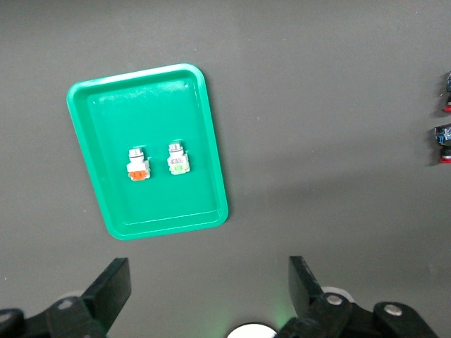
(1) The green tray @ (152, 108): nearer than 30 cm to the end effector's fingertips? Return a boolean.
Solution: False
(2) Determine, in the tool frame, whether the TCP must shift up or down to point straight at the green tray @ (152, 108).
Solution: Up
